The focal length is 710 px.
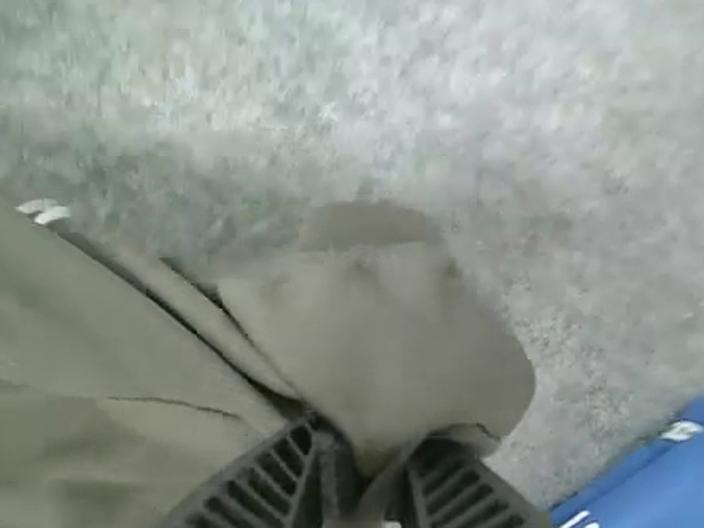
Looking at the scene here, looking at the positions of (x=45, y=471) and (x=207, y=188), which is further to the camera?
(x=207, y=188)

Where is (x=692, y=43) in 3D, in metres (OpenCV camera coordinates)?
(0.144, -0.094, 0.300)

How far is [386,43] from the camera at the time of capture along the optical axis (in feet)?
0.938

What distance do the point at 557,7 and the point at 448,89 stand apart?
2.25 inches

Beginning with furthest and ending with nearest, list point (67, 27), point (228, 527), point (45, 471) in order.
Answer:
point (67, 27) > point (45, 471) > point (228, 527)

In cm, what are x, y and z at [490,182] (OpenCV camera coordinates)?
(5.6, -3.3, 29.0)

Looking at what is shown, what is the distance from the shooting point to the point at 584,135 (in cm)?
29.5

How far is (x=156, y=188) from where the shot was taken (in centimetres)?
27.6

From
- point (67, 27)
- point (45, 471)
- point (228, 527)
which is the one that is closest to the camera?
point (228, 527)

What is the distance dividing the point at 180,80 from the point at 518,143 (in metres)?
0.133

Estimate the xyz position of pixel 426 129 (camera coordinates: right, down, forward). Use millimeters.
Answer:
(30, -53, 287)

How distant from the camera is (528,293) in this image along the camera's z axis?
0.291m

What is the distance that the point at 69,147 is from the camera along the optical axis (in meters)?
0.272

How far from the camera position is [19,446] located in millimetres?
218

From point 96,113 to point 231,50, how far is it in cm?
5.4

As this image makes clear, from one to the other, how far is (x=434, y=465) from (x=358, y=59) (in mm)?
202

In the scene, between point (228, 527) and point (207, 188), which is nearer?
point (228, 527)

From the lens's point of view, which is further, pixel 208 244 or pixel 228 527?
pixel 208 244

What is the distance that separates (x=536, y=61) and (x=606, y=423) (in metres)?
0.154

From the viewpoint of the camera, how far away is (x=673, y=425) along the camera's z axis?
11.56 inches

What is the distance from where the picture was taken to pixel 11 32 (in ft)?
0.888

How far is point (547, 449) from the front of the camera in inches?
11.44

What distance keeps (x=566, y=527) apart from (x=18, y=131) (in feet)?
0.823
